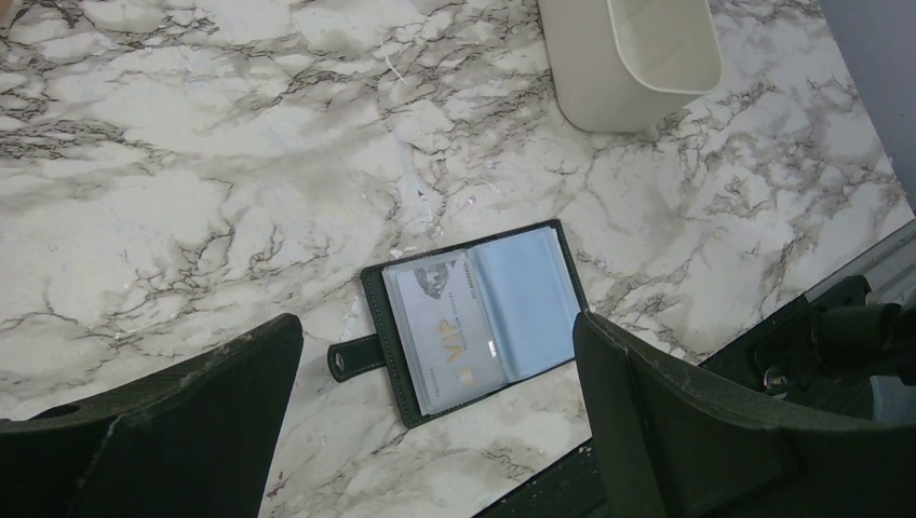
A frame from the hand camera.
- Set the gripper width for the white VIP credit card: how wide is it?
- The real width of the white VIP credit card is roughly 5.9 cm.
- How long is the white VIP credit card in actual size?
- The estimate for the length of the white VIP credit card is 9.5 cm.
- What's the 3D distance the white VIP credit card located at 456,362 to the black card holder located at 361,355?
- The 3D distance between the white VIP credit card located at 456,362 and the black card holder located at 361,355 comes to 6.0 cm.
